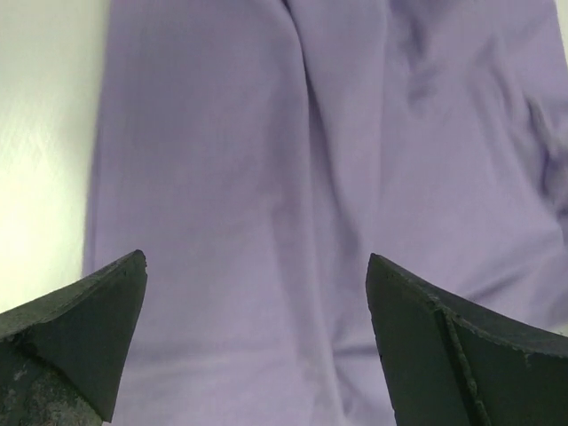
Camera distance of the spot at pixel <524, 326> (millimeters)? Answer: 84 millimeters, roughly.
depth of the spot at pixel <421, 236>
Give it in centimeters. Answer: Around 35.3 centimeters.
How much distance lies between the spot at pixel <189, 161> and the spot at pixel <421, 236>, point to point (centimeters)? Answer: Around 22.0 centimeters.
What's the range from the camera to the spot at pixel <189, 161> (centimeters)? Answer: About 24.7 centimeters from the camera.
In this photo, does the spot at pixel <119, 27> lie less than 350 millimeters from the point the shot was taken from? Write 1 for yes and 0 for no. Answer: 1
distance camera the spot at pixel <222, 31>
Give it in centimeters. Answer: Approximately 23.6 centimeters.
